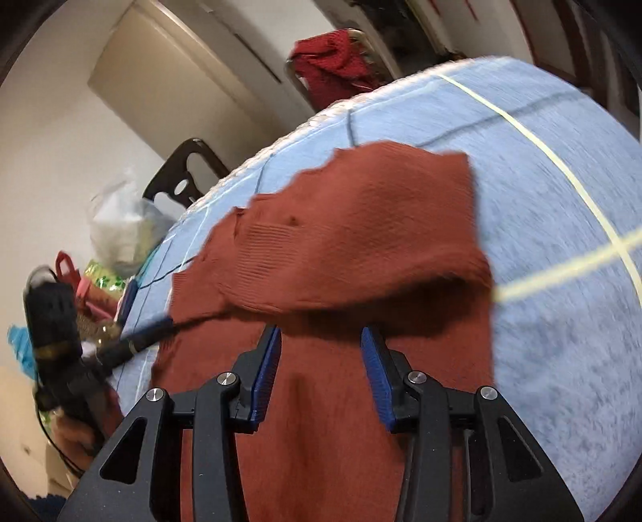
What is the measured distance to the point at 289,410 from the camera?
0.119m

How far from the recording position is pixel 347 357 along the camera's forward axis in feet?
0.392

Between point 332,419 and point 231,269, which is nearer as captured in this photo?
point 332,419

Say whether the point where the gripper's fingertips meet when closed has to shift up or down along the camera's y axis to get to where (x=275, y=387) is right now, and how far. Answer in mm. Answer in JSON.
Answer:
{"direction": "down", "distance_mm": 32}

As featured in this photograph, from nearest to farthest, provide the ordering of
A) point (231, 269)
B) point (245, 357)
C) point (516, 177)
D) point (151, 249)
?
point (245, 357) → point (516, 177) → point (231, 269) → point (151, 249)

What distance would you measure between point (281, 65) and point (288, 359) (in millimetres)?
1623

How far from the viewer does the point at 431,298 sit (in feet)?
0.347

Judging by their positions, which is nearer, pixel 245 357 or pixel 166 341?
pixel 245 357

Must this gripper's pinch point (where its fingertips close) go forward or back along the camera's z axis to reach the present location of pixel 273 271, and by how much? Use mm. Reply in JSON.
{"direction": "forward", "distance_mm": 44}

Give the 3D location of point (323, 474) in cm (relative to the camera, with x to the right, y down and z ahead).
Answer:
(0.2, 9.7, 8.8)

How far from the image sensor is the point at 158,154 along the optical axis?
101.2 centimetres

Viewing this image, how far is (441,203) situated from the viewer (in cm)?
11.7

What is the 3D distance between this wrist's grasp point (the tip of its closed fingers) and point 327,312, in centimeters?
1.7

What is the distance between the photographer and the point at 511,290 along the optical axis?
9.1cm

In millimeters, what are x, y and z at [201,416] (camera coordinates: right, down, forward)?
(-35, 43, 57)

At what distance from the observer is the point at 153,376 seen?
0.750 ft

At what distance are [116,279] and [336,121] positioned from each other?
3.017 ft

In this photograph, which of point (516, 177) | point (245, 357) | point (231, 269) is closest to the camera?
point (245, 357)

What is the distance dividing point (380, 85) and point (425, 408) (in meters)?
1.139

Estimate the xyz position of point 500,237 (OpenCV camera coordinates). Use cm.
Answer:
(9.7, -1.7, 10.6)

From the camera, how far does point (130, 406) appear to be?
24.8 centimetres

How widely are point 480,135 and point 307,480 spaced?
0.265 m

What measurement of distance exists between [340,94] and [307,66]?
192 millimetres

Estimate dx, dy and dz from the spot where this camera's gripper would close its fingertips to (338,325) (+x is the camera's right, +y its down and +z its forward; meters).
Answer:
(0.010, -0.007, 0.004)

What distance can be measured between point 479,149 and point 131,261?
99.2cm

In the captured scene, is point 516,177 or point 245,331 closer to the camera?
point 516,177

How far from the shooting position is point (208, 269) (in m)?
0.271
